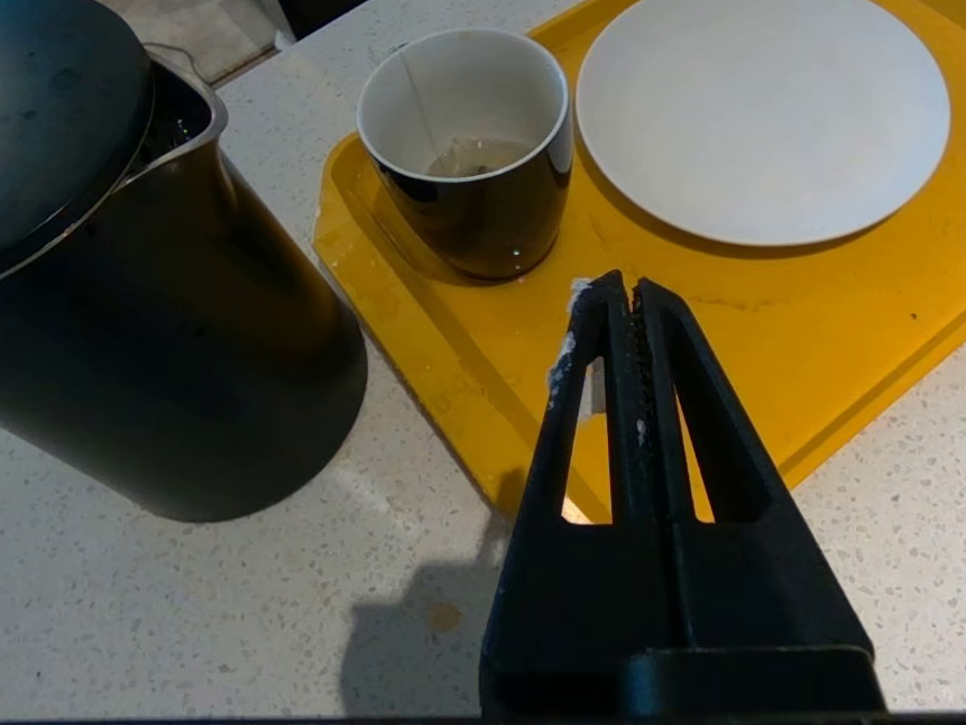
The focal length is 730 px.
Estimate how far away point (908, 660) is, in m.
0.285
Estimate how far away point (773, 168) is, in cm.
39.1
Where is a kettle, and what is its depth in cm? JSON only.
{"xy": [90, 297], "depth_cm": 20.5}
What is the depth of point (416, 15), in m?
0.481
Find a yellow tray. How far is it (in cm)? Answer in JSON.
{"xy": [833, 318], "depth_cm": 35.7}
